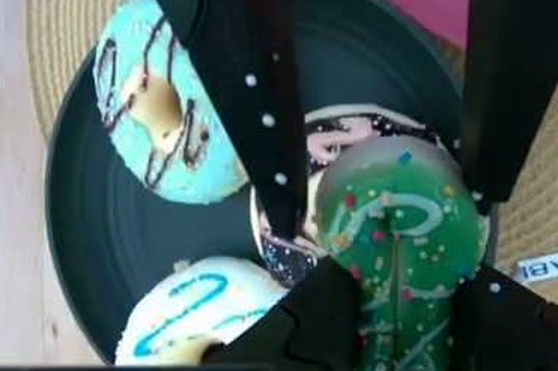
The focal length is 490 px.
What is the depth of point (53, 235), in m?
0.216
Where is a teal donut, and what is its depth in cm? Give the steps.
Position in the image: (158, 116)
Endpoints: (111, 20), (201, 203)
Size in pixels = sqrt((201 - 111)^2 + (203 - 20)^2) = 204 px
Real size ≈ 7.8 cm
Distance from the camera = focal length * real size / size in pixels = 490 * 7.8 / 204 = 18.7 cm
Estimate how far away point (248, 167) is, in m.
0.079
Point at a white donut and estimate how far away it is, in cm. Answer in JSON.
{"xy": [206, 304], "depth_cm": 19.1}
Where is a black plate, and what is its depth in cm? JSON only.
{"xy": [122, 233], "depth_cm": 23.0}
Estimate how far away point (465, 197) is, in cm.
7.9
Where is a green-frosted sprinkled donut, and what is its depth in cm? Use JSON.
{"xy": [403, 227], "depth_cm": 7.9}
